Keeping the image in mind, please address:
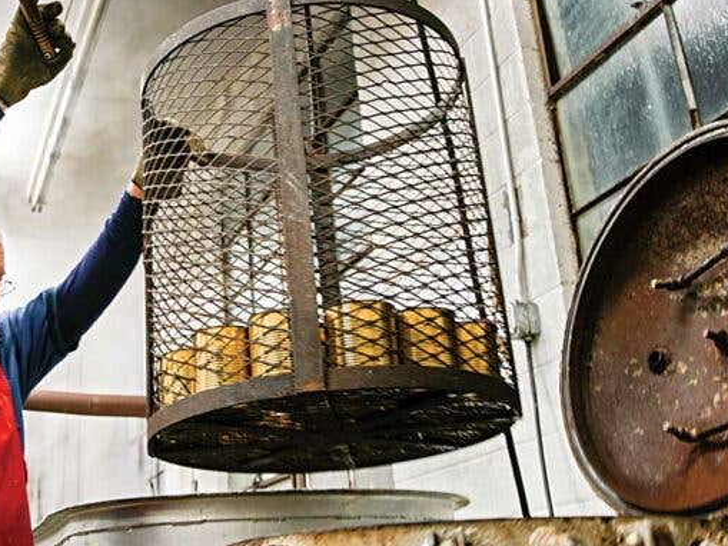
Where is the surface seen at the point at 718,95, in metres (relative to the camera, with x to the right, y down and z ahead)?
(0.78, -0.40, 2.15)

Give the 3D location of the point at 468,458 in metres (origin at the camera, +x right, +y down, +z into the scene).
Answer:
(0.28, 0.50, 2.48)

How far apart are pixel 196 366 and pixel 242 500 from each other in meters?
0.56

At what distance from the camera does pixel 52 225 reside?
204 inches

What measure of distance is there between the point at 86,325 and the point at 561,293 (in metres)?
1.19

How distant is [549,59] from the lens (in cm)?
269

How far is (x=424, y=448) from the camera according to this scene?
167 centimetres

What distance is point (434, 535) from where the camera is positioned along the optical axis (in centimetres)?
99

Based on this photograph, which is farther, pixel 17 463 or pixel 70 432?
pixel 70 432

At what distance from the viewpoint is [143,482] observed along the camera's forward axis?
5.33 metres

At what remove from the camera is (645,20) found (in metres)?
2.38

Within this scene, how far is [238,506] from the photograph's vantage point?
1834 millimetres

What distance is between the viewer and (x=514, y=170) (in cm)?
260

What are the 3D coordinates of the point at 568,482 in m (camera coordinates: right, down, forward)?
(0.48, 0.50, 2.21)

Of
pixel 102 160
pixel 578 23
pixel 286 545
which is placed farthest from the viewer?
pixel 102 160

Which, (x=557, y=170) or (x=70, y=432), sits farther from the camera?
(x=70, y=432)

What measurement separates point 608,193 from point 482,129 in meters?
0.49

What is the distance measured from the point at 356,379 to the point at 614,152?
1443mm

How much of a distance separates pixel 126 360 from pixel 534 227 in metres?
3.42

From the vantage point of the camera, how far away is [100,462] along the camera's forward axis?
19.3ft

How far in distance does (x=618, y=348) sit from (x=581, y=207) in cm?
104

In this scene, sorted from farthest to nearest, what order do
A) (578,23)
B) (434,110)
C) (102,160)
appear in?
(102,160) > (578,23) > (434,110)

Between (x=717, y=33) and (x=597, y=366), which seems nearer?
(x=597, y=366)
